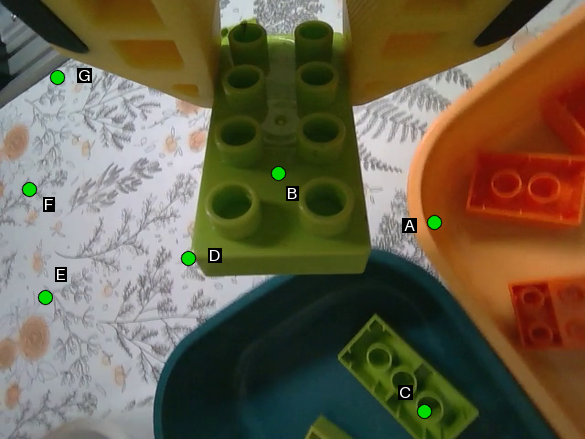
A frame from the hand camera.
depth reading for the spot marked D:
268 millimeters.
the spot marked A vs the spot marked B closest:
The spot marked B.
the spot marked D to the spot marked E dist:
161 millimeters.
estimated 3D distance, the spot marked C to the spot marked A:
95 millimeters.
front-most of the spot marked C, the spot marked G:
The spot marked C.
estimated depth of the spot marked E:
321 millimeters.
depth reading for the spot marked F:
350 millimeters.
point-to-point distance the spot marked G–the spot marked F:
118 millimeters.
